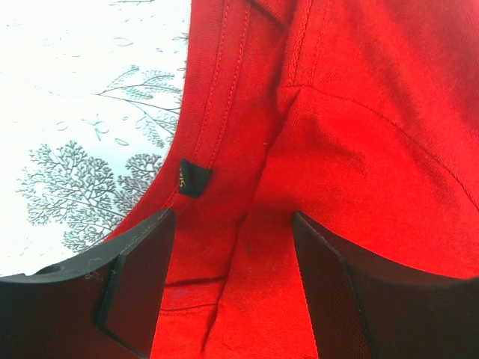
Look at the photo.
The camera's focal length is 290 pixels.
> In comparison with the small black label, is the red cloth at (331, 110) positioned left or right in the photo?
right
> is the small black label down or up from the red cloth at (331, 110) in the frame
down
